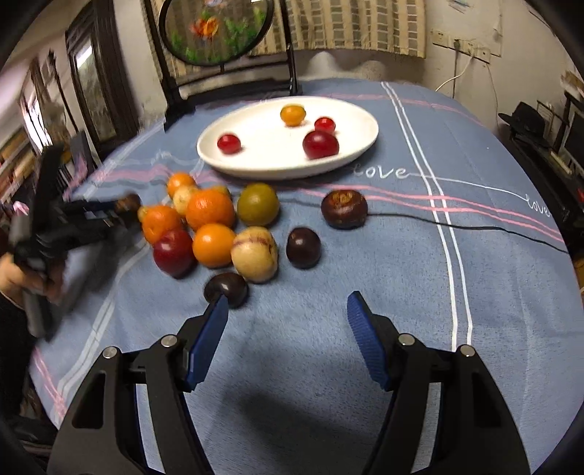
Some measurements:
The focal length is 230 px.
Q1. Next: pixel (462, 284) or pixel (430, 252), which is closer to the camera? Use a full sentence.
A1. From the camera's viewpoint, the closer of pixel (462, 284) and pixel (430, 252) is pixel (462, 284).

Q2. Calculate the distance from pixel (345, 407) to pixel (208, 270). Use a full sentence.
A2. The distance separating pixel (345, 407) and pixel (208, 270) is roughly 149 mm.

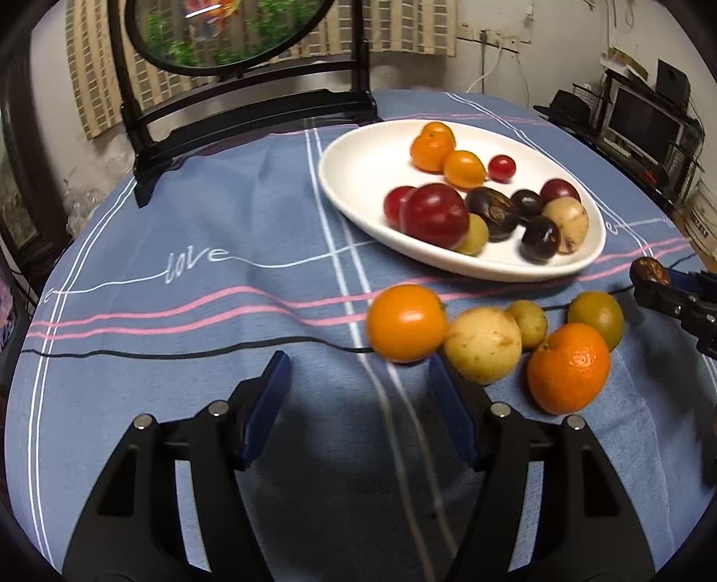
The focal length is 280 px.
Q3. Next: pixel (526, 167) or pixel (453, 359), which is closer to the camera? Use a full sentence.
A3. From the camera's viewpoint, the closer of pixel (526, 167) and pixel (453, 359) is pixel (453, 359).

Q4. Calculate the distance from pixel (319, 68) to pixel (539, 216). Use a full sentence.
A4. The distance separating pixel (319, 68) and pixel (539, 216) is roughly 335 mm.

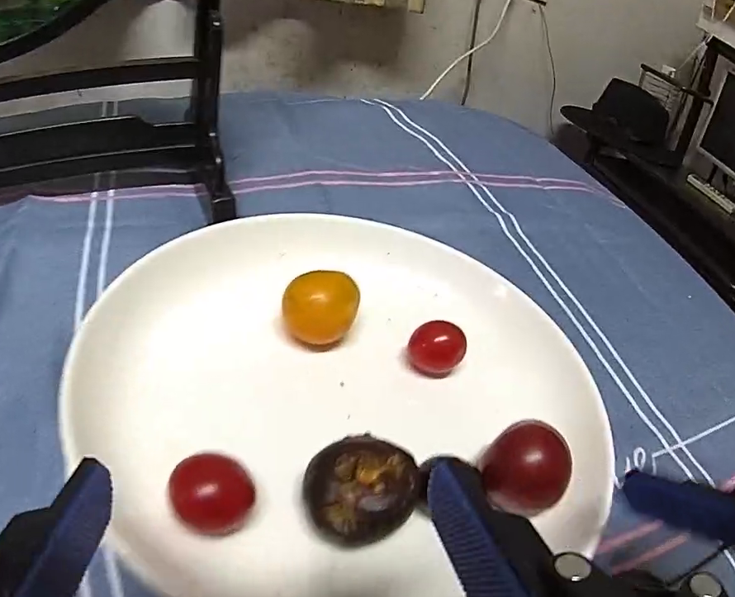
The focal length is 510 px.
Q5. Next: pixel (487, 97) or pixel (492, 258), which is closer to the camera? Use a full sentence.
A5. From the camera's viewpoint, the closer of pixel (487, 97) and pixel (492, 258) is pixel (492, 258).

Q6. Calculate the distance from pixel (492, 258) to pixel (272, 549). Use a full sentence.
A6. The distance separating pixel (492, 258) and pixel (272, 549) is roughly 256 mm.

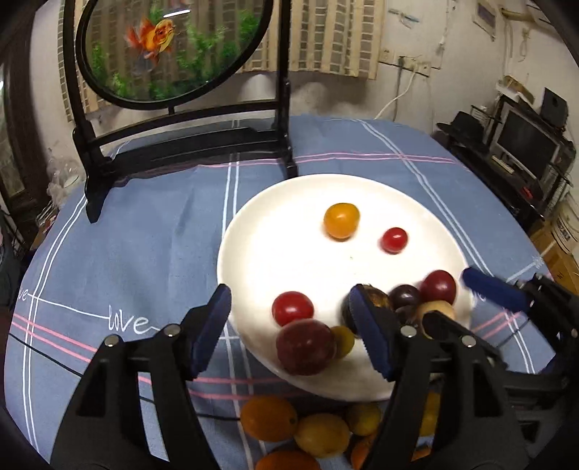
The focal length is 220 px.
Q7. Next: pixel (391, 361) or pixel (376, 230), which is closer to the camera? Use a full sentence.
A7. From the camera's viewpoint, the closer of pixel (391, 361) and pixel (376, 230) is pixel (391, 361).

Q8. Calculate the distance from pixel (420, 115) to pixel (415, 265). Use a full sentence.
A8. The distance separating pixel (420, 115) and pixel (415, 265) is roughly 1138 mm.

